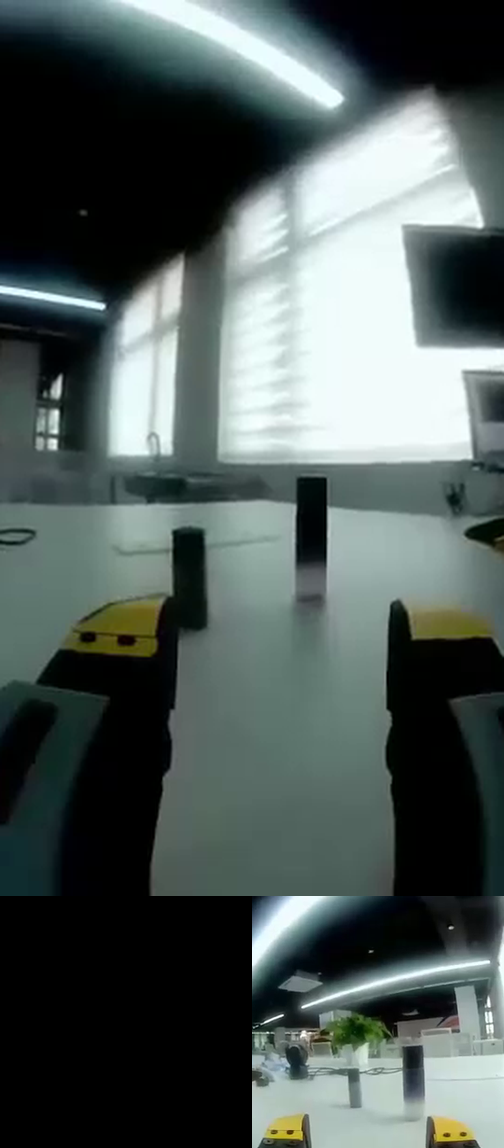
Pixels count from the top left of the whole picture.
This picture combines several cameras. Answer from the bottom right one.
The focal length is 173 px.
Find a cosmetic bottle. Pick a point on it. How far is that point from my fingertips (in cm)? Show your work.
Where the fingertips would meet: pixel (389, 1106), depth ≈ 12.8 cm
Cosmetic bottle: pixel (413, 1080), depth ≈ 25.9 cm
Forward = object depth - fingertip depth = 25.9 - 12.8 = 13.1 cm
Right of the fingertips ≈ 4.9 cm
Down from the fingertips ≈ 1.4 cm
Straight-line distance = √(forward² + right² + down²) = √(13.1² + 4.9² + 1.4²) = 14.1 cm
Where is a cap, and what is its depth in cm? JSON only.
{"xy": [354, 1088], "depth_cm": 33.4}
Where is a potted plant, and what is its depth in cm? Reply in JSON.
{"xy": [356, 1036], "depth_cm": 97.9}
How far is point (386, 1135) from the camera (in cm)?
21.3
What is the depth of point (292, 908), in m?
1.757
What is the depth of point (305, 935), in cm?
246.2
